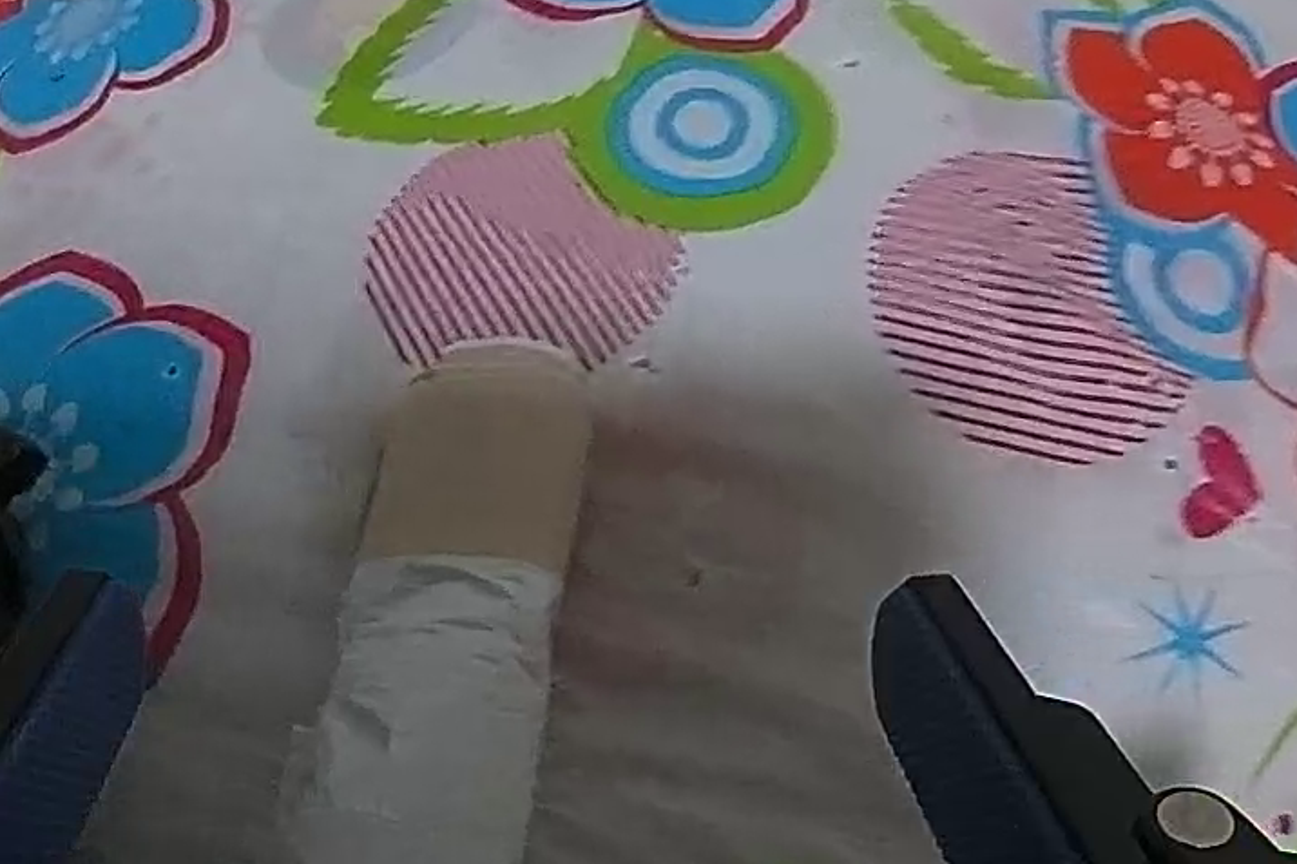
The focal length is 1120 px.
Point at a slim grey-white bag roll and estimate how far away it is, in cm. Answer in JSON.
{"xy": [408, 790], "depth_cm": 12.6}
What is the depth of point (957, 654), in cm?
9.6
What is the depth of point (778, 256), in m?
0.184
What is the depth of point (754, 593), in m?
0.149
